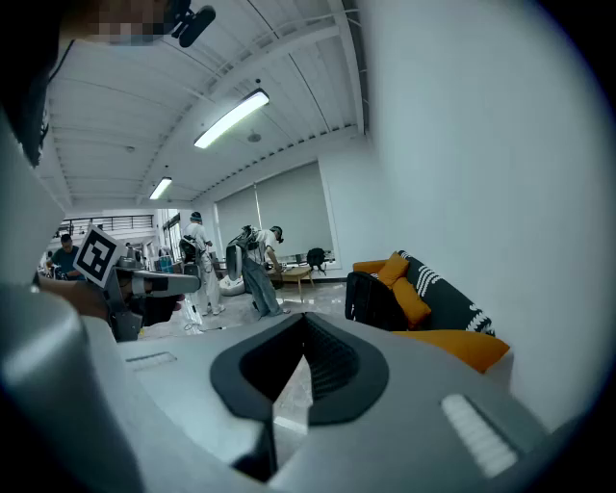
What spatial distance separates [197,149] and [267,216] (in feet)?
6.498

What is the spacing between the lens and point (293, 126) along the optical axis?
2.051 metres

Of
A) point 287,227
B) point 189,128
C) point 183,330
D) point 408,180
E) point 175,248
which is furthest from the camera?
point 175,248

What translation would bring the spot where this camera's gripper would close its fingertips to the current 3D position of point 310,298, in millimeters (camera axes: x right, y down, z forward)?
(95, 823, 2139)

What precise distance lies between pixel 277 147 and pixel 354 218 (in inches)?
81.60

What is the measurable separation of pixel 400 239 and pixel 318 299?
146.4cm

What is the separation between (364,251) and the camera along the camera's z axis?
8.099ft

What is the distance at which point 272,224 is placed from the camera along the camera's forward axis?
333.6 cm

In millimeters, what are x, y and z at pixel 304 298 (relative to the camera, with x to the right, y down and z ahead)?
(-4, 888, 2276)

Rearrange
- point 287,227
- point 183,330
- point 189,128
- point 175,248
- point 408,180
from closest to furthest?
point 408,180 < point 189,128 < point 183,330 < point 287,227 < point 175,248

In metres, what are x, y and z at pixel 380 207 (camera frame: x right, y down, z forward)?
(1.270, -0.612, 2.259)

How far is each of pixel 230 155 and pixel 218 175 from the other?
3.187 ft

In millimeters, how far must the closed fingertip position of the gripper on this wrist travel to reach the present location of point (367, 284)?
765

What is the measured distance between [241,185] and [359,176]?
2722mm

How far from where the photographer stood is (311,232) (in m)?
2.993

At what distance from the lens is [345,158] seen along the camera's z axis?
237.8cm

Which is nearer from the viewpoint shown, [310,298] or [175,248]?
[310,298]

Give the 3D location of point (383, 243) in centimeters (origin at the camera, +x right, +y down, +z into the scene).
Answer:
(133.8, -1.4, 231.6)

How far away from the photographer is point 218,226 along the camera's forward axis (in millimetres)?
4090

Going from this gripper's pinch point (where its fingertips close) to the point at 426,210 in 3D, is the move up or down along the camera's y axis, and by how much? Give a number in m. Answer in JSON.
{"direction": "up", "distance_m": 0.299}

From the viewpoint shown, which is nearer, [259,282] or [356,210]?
[259,282]

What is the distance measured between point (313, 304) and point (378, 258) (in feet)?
4.480

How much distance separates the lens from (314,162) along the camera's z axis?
107.74 inches

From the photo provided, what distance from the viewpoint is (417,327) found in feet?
2.315

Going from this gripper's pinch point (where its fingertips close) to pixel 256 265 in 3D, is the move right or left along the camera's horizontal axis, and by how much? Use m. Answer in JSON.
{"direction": "left", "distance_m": 0.590}

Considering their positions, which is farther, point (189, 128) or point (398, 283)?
point (189, 128)

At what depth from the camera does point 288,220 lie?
124.60 inches
